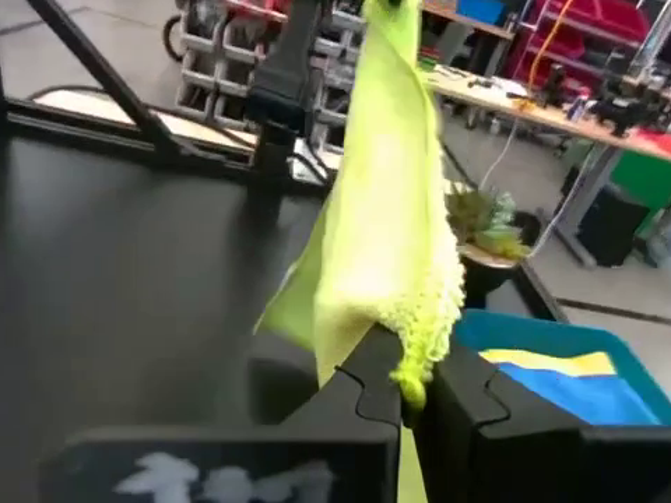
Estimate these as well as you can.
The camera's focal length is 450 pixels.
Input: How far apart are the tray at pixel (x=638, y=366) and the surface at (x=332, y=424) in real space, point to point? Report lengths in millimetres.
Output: 477 millimetres
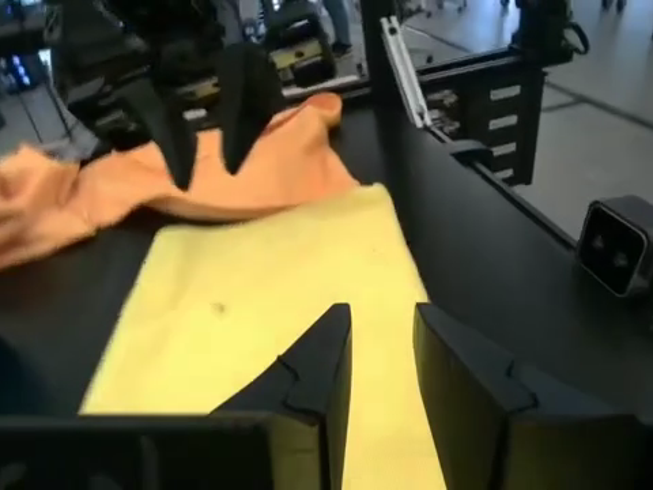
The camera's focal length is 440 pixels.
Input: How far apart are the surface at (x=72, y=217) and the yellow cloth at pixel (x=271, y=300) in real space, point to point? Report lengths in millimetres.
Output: 272 millimetres
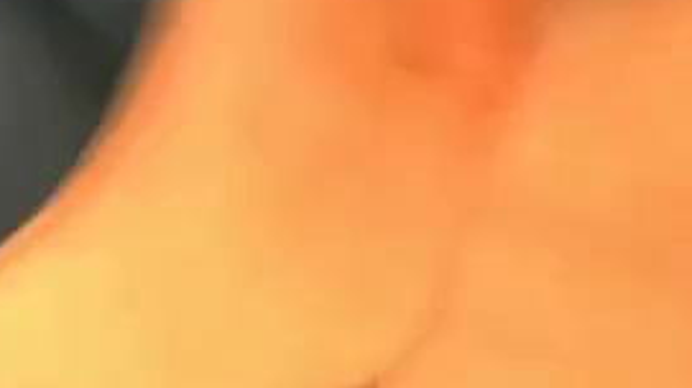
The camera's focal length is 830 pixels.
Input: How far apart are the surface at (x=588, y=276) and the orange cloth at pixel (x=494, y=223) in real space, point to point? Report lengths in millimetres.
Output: 30 millimetres
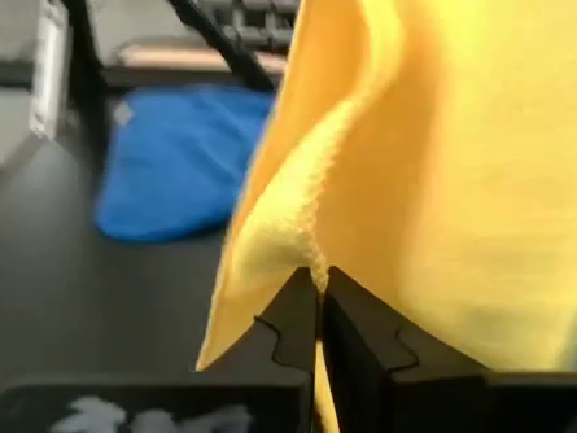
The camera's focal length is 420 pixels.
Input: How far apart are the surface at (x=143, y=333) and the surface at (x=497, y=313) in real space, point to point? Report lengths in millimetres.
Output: 193 millimetres
